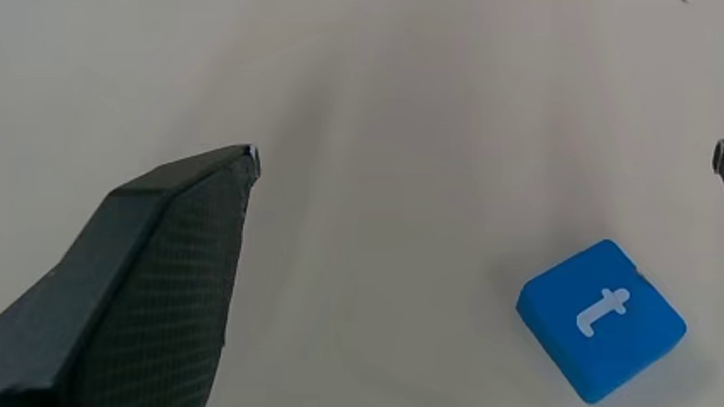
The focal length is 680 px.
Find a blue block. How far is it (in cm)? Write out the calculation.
Position in the image: (591, 310)
Opposite edges: (561, 264), (641, 370)
Apparent size = √((641 - 561)² + (370 - 264)²) = 133 px
Real size ≈ 3.3 cm
Depth = focal length × real size / apparent size = 680 × 3.3 / 133 = 16.9 cm
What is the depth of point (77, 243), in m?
0.066
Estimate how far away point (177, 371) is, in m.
0.072
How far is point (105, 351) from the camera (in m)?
0.059
